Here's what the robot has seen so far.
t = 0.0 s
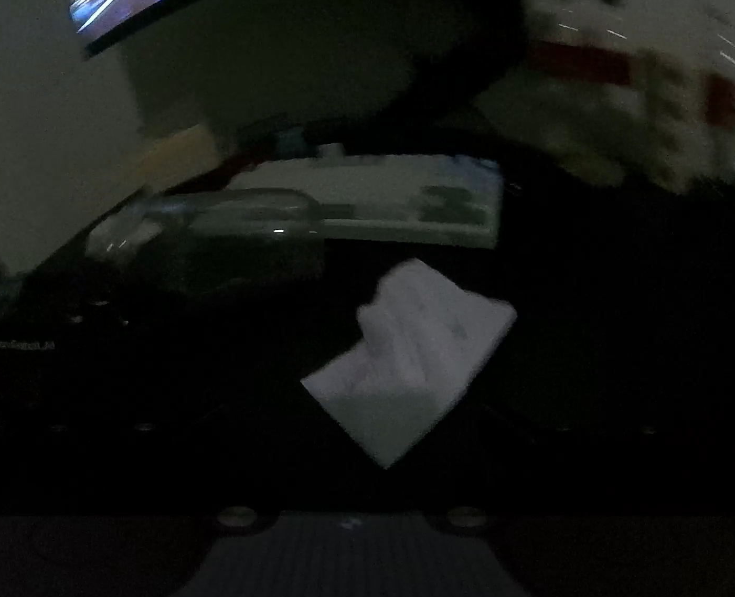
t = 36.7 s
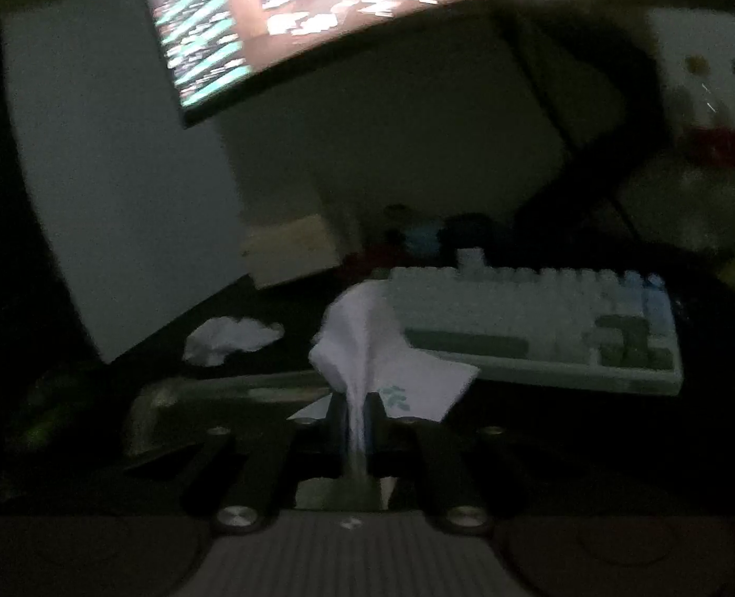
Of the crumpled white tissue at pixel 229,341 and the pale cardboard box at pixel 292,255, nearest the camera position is the crumpled white tissue.
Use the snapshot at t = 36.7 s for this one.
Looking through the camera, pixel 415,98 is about 19.5 inches away.
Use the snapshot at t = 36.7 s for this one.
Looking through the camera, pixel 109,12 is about 27.8 inches away.
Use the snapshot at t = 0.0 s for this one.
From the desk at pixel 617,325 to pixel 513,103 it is 15.2 inches.
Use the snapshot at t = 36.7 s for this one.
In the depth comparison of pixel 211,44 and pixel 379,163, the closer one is pixel 211,44.
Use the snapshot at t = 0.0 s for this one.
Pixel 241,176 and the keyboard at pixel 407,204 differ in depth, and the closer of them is the keyboard at pixel 407,204.
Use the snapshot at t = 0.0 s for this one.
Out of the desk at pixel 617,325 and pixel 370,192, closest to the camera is the desk at pixel 617,325.
